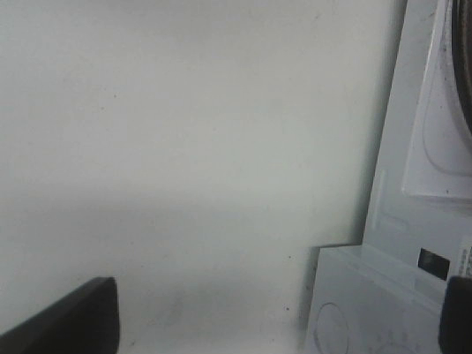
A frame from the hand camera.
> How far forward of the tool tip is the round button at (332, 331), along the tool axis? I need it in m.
about 0.130 metres
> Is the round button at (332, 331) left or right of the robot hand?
right
